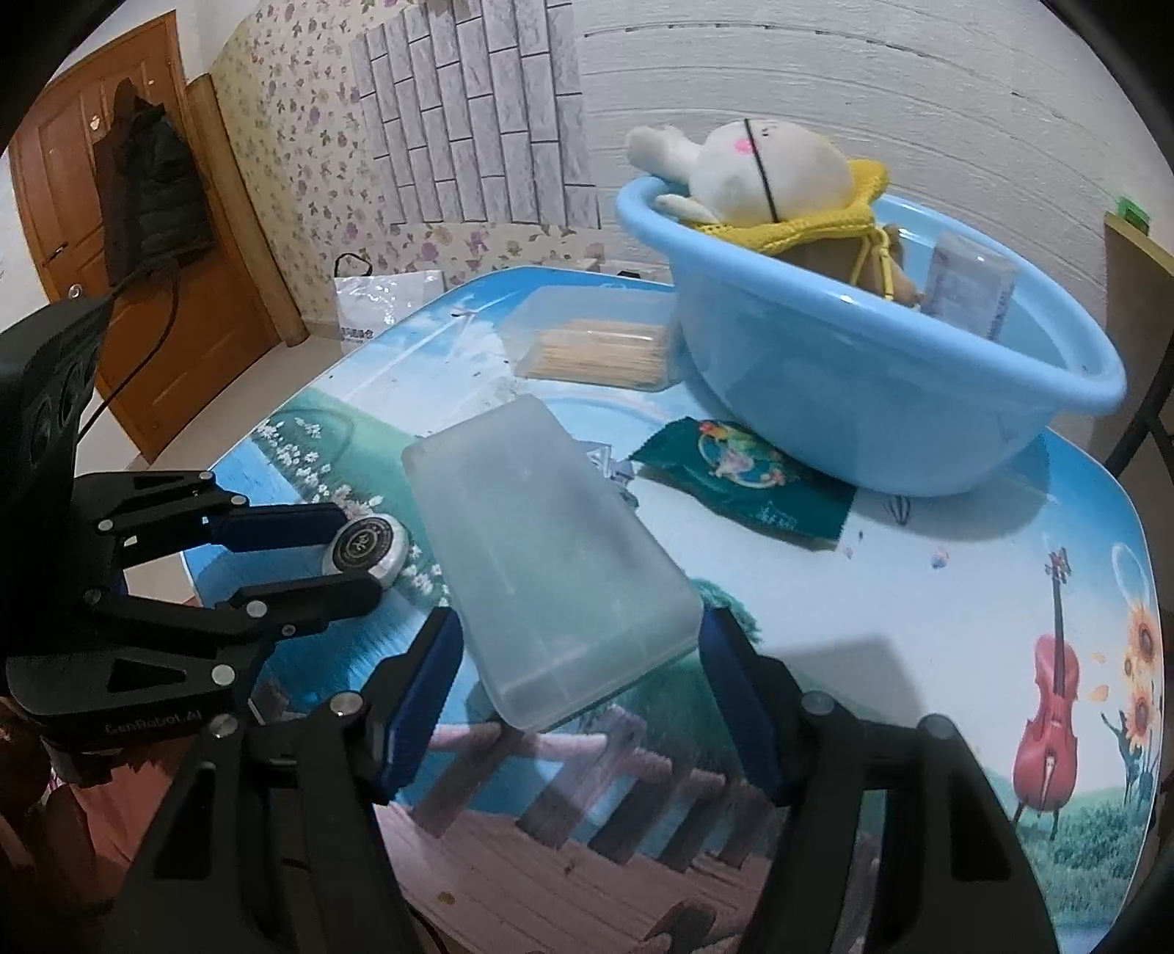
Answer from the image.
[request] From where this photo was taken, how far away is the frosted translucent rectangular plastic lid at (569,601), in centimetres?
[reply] 11.4
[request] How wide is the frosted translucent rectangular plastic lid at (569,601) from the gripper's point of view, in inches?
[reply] 2.3
